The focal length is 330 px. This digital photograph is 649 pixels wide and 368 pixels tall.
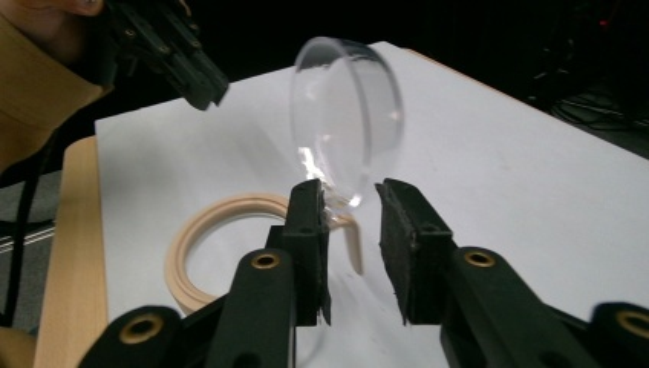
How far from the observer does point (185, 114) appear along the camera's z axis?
45.6 centimetres

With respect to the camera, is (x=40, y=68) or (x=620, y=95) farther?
(x=620, y=95)

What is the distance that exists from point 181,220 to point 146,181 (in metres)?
0.080

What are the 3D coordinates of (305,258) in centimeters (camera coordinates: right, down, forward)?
(-0.4, 1.7, 7.4)

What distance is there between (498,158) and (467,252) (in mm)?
327

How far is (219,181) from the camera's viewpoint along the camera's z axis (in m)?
0.350

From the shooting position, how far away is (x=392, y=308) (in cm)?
23.9

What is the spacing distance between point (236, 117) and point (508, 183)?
332mm

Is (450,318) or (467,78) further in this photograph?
(467,78)

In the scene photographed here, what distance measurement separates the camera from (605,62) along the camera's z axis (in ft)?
5.555

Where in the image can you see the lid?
[348, 115]

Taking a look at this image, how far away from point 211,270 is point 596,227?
1.067 feet

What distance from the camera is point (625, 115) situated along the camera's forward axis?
5.341 feet

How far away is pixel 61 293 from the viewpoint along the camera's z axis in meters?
0.266

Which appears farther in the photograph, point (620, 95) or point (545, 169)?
point (620, 95)

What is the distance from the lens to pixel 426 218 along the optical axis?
8.0cm

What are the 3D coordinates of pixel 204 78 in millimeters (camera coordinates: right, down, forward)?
(-96, -84, 266)

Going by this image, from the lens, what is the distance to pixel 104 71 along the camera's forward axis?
30.0 centimetres
